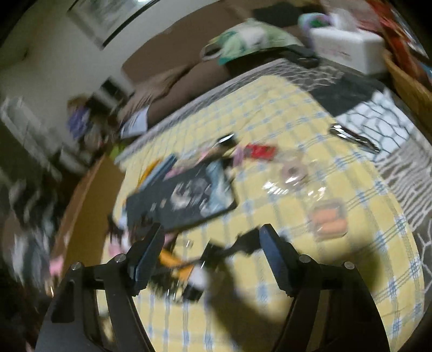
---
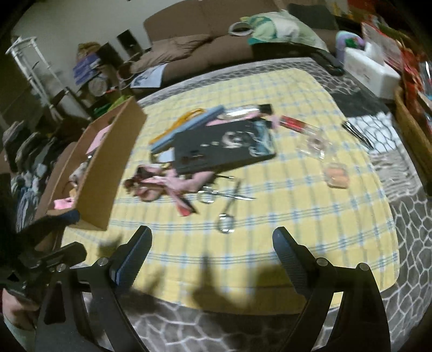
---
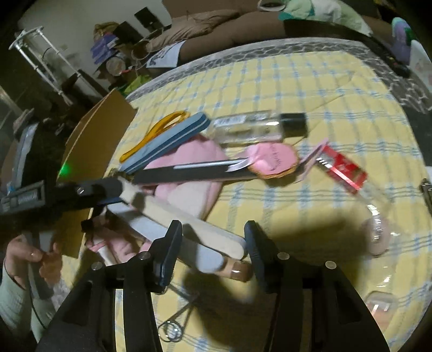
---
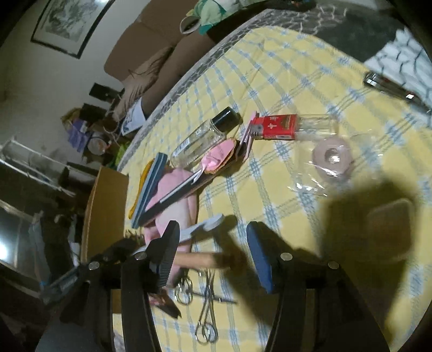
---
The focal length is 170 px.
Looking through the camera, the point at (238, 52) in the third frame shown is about 0.311 m away.
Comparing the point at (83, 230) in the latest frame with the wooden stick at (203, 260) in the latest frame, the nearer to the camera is the wooden stick at (203, 260) in the latest frame.
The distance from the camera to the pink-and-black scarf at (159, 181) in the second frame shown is 0.240 m.
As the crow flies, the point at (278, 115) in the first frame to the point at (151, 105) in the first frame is 0.982 m.
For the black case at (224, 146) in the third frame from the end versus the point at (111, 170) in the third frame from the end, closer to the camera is the black case at (224, 146) in the third frame from the end.
